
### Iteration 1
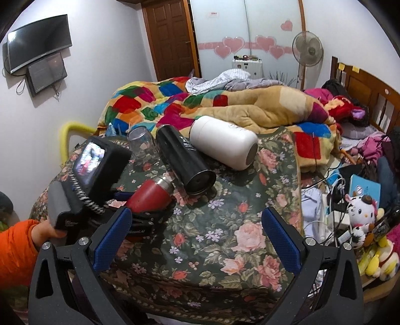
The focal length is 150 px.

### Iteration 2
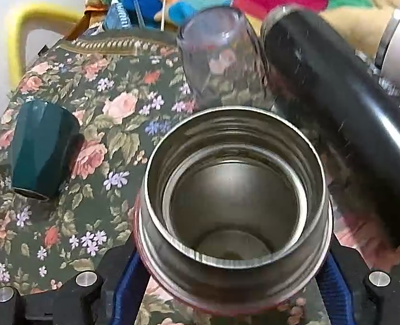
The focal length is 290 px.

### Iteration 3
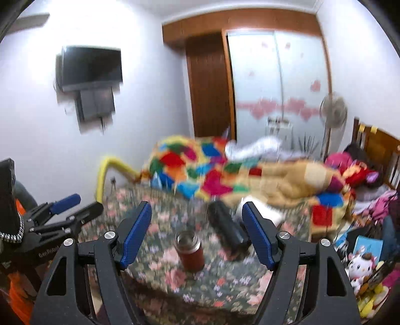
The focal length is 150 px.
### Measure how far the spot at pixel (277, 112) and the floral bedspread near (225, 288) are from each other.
My estimate is 216 centimeters.

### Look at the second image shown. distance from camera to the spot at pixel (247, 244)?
It's about 12 centimeters away.

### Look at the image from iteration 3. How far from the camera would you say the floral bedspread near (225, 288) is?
27 centimeters or so.

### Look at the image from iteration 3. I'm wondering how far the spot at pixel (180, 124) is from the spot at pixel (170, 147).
They're about 180 centimeters apart.

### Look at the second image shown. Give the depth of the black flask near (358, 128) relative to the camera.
Its depth is about 15 centimeters.

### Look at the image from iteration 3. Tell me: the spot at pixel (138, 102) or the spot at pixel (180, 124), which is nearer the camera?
Pretty sure it's the spot at pixel (138, 102).

